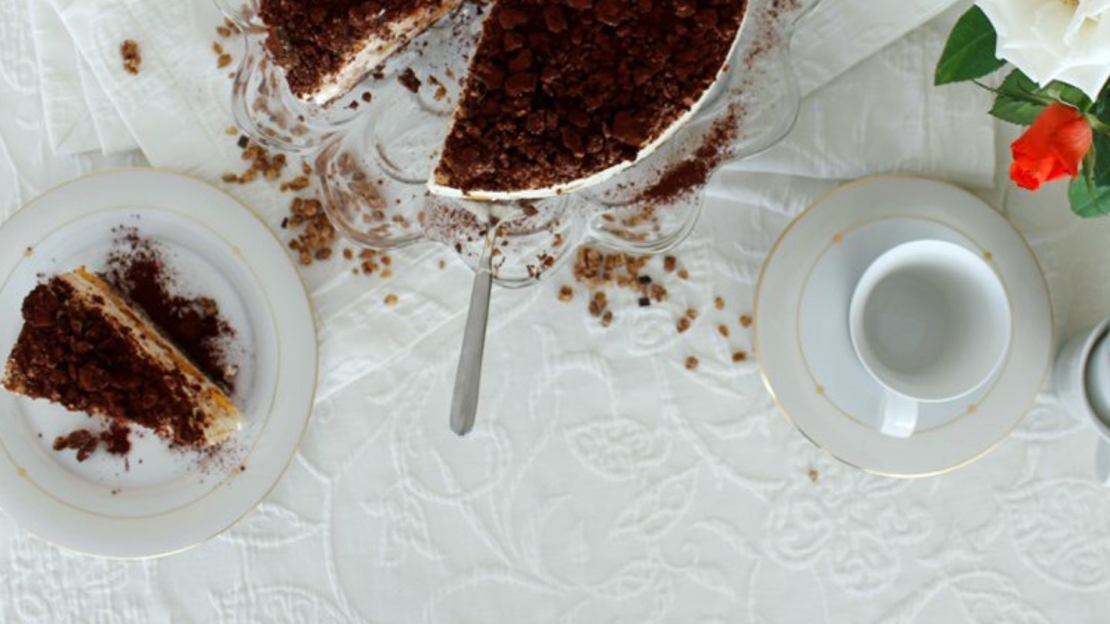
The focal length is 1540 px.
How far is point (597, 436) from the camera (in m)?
0.80
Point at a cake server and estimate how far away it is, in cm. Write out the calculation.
Position in the image: (476, 323)
Edges: (458, 433), (498, 202)
Size in the image = √((498 - 458)² + (433 - 202)²) = 234 px
Real size ≈ 11.2 cm
Distance from the camera = focal length × real size / size in the image = 1540 × 11.2 / 234 = 73.7 cm
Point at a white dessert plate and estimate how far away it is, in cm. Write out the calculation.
Position in the image: (151, 467)
Edges: (67, 546), (197, 181)
Size in the image = √((197 - 67)² + (546 - 181)²) = 387 px
Real size ≈ 19.5 cm
Distance from the camera = focal length × real size / size in the image = 1540 × 19.5 / 387 = 77.6 cm
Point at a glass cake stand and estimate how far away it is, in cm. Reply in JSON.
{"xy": [421, 103], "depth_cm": 78.8}
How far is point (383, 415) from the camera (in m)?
0.80
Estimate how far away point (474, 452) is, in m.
0.80
